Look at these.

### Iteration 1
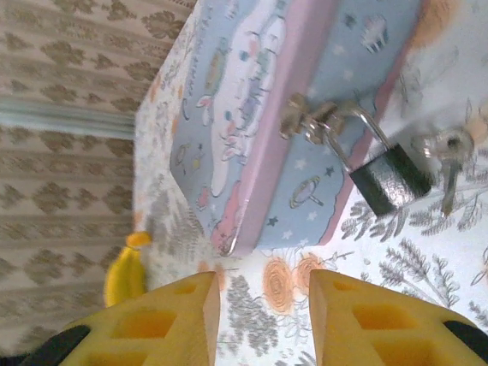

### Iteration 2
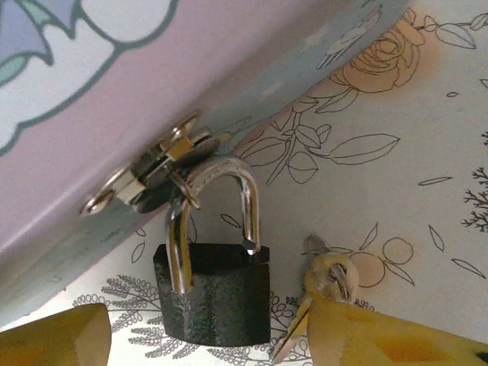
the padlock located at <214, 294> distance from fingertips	0.7 cm
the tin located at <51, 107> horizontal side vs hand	left
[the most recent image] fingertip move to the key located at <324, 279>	right: 3.5 cm / up: 0.2 cm / forward: 1.3 cm
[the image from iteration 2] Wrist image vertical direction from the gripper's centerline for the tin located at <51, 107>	up
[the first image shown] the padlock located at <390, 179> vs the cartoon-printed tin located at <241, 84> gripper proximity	the padlock
